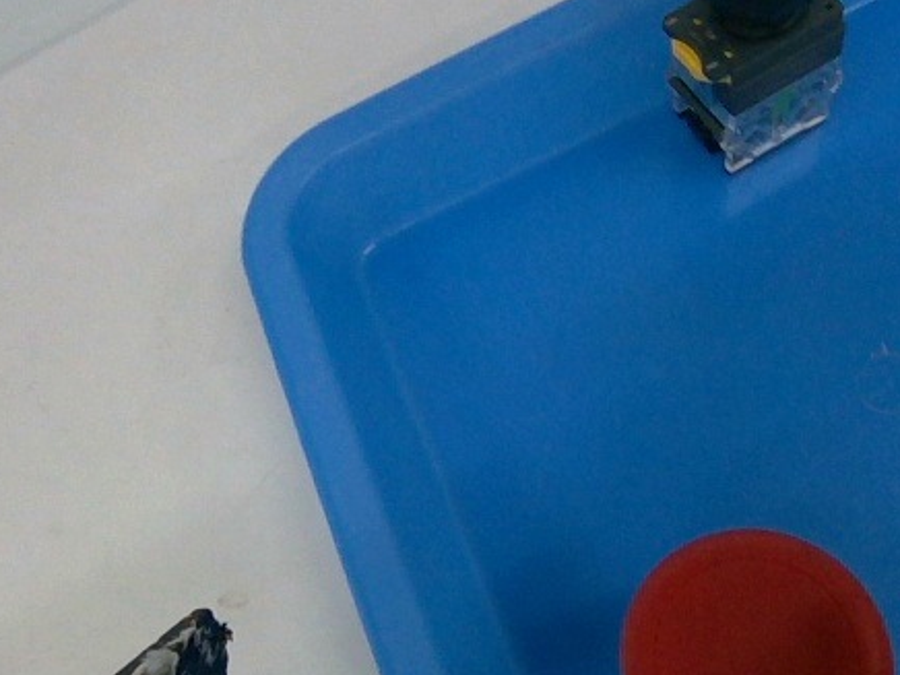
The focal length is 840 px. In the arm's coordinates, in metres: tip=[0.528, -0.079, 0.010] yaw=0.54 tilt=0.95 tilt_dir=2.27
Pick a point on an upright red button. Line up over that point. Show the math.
Upright red button: at (758, 663)
Spot straight below the gripper: (602, 656)
Error right in the image ≈ 0.021 m
Error up in the image ≈ -0.002 m
Image right, in the arm's axes = (cos(yaw), sin(yaw)) = (cos(0.54), sin(0.54)) = (0.858, 0.514)
Image up, in the arm's axes = (-sin(yaw), cos(yaw)) = (-0.514, 0.858)
Move = error right * image right + error up * image up = 0.021 * (0.858, 0.514) + (-0.002) * (-0.514, 0.858) = (0.019, 0.009) m
Goal = tip + move = (0.528, -0.079) + (0.019, 0.009) = (0.547, -0.070) m
Length of the move = sqrt(0.019^2 + 0.009^2) = 0.021 m
Lined up to begin with (within 0.02 m)? 0.021 >= 0.02, so no
